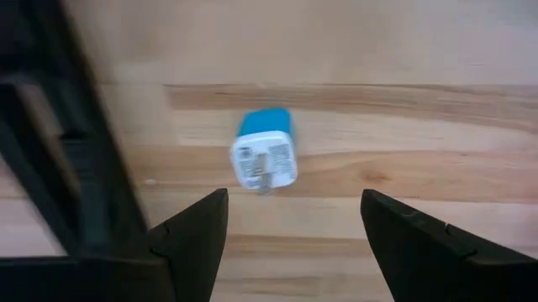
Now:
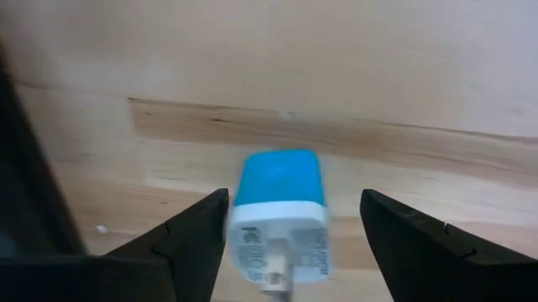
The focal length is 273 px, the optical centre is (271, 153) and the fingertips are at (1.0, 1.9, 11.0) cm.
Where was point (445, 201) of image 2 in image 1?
[377, 136]
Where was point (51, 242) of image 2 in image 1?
[125, 196]
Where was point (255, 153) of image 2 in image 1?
[247, 113]
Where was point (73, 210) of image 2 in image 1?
[131, 169]
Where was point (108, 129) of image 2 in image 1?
[153, 107]
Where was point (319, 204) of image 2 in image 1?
[285, 132]
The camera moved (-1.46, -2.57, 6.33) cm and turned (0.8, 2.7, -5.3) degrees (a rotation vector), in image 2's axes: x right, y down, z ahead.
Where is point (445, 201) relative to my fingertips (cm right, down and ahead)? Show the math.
Same point in image 1: (377, 136)
Lens distortion: small
Without the rotation = (377, 136) rotated by (-0.8, -2.7, 5.3) degrees = (363, 149)
Shift in x = 363 - 445 = -82 px
Pixels from centre = 363 - 271 = 92 px
Depth = (focal length * move right - pixels from centre * move ahead) / shift = (273 * (-1.46) - 92 * 6.33) / (-82) = (-398.58 - 582.36) / (-82) = -980.94 / (-82) = 12.0 cm
Right of the camera ~ 7.8 cm
Down from the camera ~ 2.1 cm
Offset = (right, down, depth) - fingertips = (7.8, 2.1, 12.0) - (1.0, 1.9, 11.0) = (6.8, 0.2, 1.0) cm
Is that point where the fingertips would close? no
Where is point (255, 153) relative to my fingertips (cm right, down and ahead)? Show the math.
Same point in image 1: (247, 113)
Lens distortion: small
Without the rotation = (247, 113) rotated by (-0.8, -2.7, 5.3) degrees = (238, 114)
Shift in y = 114 - 153 = -39 px
Pixels from centre = 114 - 153 = -39 px
Depth = (focal length * move down - pixels from centre * move ahead) / shift = (273 * (-2.57) - (-39) * 6.33) / (-39) = (-701.61 - (-246.87)) / (-39) = -454.74 / (-39) = 11.7 cm
Right of the camera = (x - centre x) * depth / focal length = (255 - 271) * 11.7 / 273 = -0.7 cm
Down from the camera = (y - centre y) * depth / focal length = (153 - 153) * 11.7 / 273 = 0.0 cm
Offset = (right, down, depth) - fingertips = (-0.7, 0.0, 11.7) - (1.0, 1.9, 11.0) = (-1.7, -1.9, 0.7) cm
Is that point where the fingertips would close? maybe
